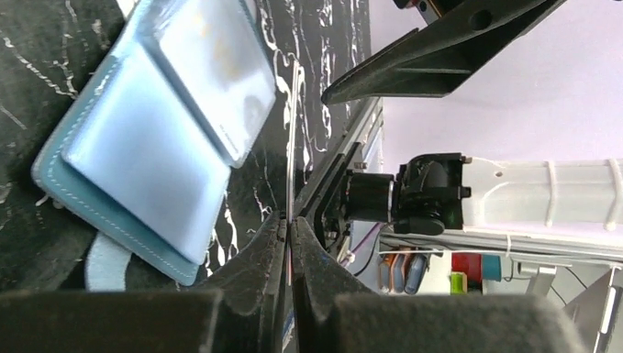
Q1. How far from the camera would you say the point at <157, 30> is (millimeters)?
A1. 164 mm, roughly.

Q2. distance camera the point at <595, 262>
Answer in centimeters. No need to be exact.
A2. Roughly 74 cm from the viewpoint.

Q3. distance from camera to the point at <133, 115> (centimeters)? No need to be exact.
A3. It's roughly 16 cm from the lens.

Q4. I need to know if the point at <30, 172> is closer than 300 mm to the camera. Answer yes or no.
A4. yes

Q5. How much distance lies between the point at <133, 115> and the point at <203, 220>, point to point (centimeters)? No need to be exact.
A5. Approximately 7 cm.

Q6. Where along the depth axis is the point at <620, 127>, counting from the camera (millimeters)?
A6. Around 636 mm.

